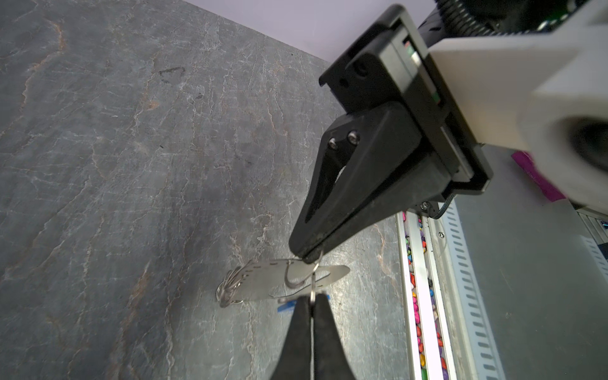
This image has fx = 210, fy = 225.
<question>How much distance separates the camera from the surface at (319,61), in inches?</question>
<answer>About 20.4 in.</answer>
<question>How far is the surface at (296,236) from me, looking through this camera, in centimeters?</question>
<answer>The surface at (296,236) sits about 11.1 cm away.</answer>
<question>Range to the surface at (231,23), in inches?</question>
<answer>Depth: 19.1 in.</answer>
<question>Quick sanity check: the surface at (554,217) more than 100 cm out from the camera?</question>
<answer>No.</answer>
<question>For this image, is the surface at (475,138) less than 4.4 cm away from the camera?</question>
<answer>No.</answer>
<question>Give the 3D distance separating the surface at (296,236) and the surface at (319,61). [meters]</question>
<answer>My estimate is 0.511 m.</answer>
